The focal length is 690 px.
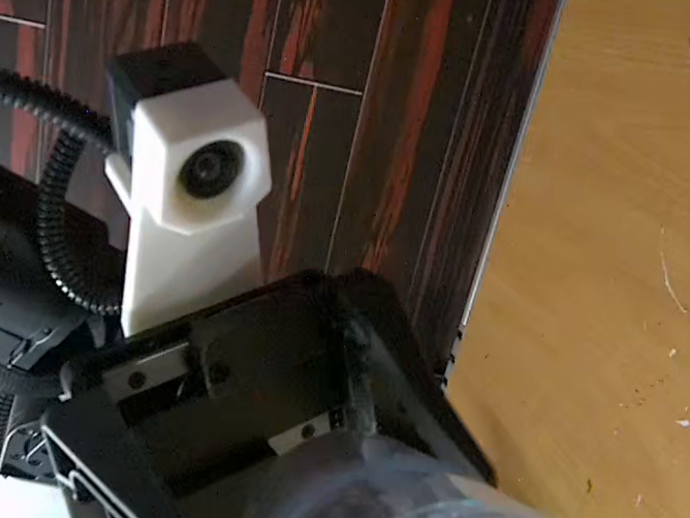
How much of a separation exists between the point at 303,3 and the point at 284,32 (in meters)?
0.033

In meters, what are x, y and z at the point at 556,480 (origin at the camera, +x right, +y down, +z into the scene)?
(0.177, 0.178, 0.613)

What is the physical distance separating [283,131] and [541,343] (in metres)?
0.339

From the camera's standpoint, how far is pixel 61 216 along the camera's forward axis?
0.231 meters

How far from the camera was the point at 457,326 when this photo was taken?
0.904m

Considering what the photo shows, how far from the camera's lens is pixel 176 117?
6.77 inches

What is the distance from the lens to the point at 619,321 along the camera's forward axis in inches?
22.38

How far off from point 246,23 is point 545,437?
1.567ft

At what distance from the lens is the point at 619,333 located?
22.29 inches

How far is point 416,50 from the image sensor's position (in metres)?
0.777

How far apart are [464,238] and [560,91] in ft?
0.720

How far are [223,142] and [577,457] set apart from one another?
500 millimetres

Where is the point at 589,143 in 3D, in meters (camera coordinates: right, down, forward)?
(0.208, -0.093, 0.641)

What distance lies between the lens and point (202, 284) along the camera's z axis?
0.208 metres

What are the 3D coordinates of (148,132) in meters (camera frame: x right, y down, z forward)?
(-0.050, -0.029, 0.170)

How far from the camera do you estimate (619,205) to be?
0.589 meters

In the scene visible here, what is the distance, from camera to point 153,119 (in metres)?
0.170

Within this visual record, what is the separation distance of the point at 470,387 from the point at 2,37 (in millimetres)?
596
